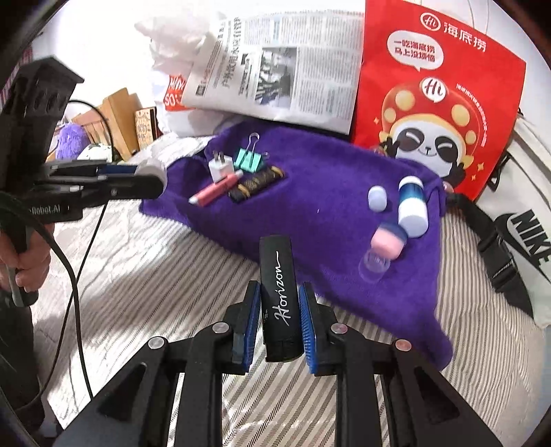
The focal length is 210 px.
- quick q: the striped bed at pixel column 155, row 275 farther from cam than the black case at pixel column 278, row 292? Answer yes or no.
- Yes
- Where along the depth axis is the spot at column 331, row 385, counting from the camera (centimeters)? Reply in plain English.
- Roughly 13.1 centimeters.
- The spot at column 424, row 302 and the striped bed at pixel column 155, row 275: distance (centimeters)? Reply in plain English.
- Around 25.5 centimeters.
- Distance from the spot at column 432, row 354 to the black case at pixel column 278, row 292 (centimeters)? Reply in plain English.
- It comes to 14.2 centimeters.
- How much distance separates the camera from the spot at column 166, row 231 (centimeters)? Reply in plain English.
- Roughly 23.4 centimeters from the viewpoint.
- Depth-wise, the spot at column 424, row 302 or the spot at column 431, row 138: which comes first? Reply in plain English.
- It looks like the spot at column 424, row 302 is nearer.
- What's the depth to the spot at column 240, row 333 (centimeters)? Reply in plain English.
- Its depth is about 7.6 centimeters.
